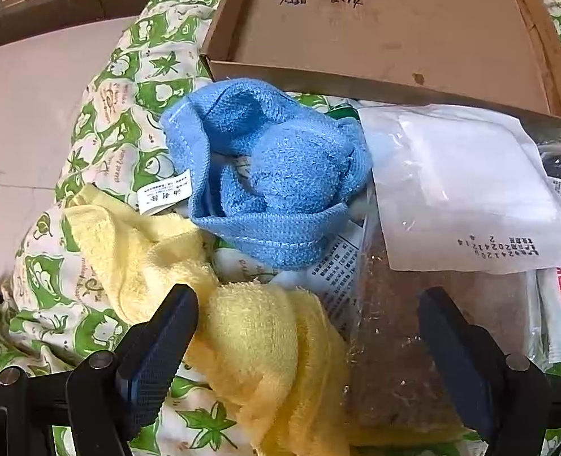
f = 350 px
[request] How far into the scene is the point at (333, 147), counting from the camera (inches)? Digits only.
[reply] 6.4
[request] What is the depth value of the point at (250, 234) (inches)? Digits only.
[reply] 6.3
[request] Say the depth of the point at (104, 112). In inches, please. Digits only.
[reply] 9.1
[request] What's farther from the viewpoint: the point at (158, 400) or the point at (325, 91)?
[reply] point at (325, 91)
